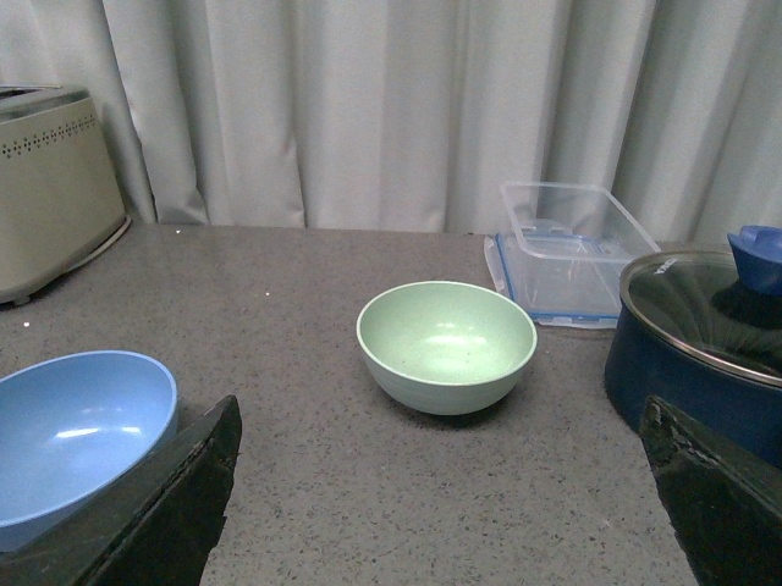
Find a dark blue pot. Give the pixel, then the depth in metres.
column 670, row 381, 0.312 metres

